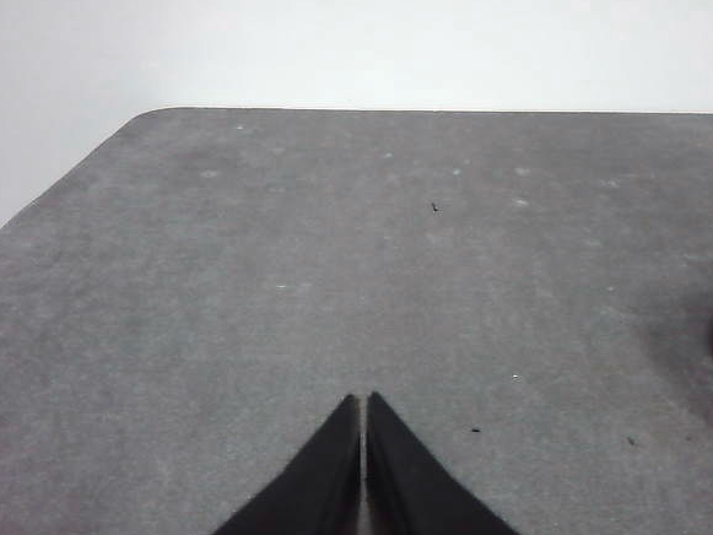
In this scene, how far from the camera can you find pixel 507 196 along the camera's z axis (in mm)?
489

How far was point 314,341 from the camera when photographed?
12.75 inches

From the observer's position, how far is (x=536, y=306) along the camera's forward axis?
35.4 cm

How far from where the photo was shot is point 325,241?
0.42 m

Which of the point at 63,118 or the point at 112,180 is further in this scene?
the point at 63,118

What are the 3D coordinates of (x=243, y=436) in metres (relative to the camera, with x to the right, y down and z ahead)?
(-0.054, 0.080, 0.265)

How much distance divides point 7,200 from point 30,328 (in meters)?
0.53

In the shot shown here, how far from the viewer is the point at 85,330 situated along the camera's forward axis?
332 millimetres

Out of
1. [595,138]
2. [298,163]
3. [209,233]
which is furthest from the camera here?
[595,138]

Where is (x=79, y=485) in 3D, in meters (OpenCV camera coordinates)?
(-0.120, 0.094, 0.242)

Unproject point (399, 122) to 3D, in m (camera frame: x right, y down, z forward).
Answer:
(0.051, -0.174, 0.667)

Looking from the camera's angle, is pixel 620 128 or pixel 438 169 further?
pixel 620 128

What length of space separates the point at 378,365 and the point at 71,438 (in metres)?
0.15

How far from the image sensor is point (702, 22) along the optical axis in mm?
642

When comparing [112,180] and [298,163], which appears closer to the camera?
[112,180]

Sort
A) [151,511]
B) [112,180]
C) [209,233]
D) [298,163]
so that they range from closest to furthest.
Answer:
[151,511] < [209,233] < [112,180] < [298,163]

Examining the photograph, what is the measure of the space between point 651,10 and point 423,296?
19.91 inches

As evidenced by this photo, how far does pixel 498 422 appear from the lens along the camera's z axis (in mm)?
272

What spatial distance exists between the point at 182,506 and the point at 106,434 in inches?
2.33

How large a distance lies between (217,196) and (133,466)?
0.28m

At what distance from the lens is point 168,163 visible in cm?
55.2

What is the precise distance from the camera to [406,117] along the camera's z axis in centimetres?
68.1

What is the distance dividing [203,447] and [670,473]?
0.21 meters
